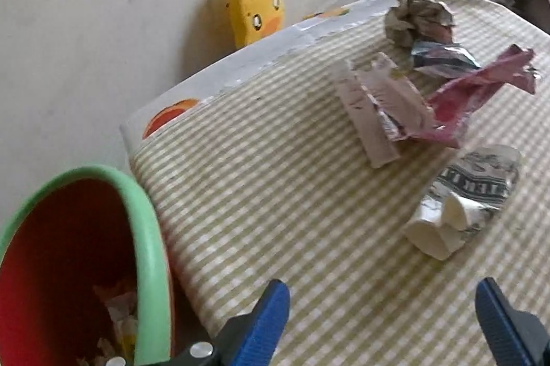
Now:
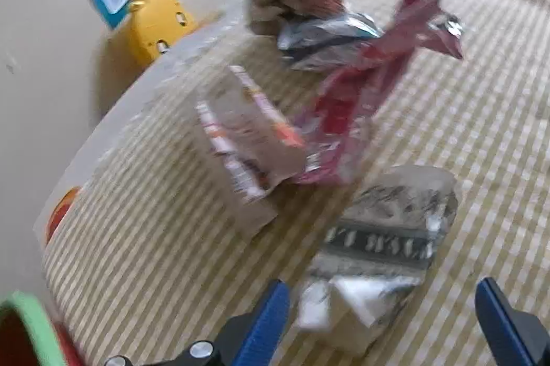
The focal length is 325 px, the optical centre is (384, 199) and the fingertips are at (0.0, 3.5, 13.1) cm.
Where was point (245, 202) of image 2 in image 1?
[391, 138]
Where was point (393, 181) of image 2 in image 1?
[486, 152]
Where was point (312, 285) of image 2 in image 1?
[429, 199]
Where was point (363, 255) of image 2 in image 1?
[461, 190]
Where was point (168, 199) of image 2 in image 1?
[300, 128]
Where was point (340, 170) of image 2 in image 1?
[455, 138]
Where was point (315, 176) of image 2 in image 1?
[436, 138]
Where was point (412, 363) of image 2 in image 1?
[475, 275]
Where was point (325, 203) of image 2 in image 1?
[429, 161]
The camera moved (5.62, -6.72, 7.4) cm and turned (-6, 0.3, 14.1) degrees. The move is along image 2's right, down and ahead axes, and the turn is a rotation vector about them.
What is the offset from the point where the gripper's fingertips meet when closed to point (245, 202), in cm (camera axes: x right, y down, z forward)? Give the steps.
Match in image 1: (391, 138)
Lens distortion: too large to triangulate
Estimated depth ≈ 15.0 cm
Right of the camera ≈ -6.9 cm
Down from the camera ≈ 0.1 cm
From the fingertips = (right, down, depth) − fingertips = (-6.9, 0.1, 15.0) − (0.0, 3.5, 13.1) = (-6.9, -3.4, 1.9) cm
Would closing now pinch that exact spot? no
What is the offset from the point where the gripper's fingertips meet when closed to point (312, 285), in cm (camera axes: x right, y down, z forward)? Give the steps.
Match in image 1: (429, 199)
Lens distortion: small
Corrected for the turn = (429, 199) rotated by (6, -0.3, -14.1) degrees = (422, 154)
Disparity in y = 154 − 285 = -131 px
Pixels from centre = 154 − 199 = -45 px
Depth = (focal length × move down − pixels from centre × move ahead) / disparity = (325 × (-6.72) − (-45) × 7.4) / (-131) = (-2184 − (-333)) / (-131) = -1851 / (-131) = 14.1 cm
Right of the camera ≈ -3.2 cm
Down from the camera ≈ 3.9 cm
From the fingertips = (right, down, depth) − fingertips = (-3.2, 3.9, 14.1) − (0.0, 3.5, 13.1) = (-3.2, 0.4, 1.0) cm
Would closing now pinch that exact spot? maybe
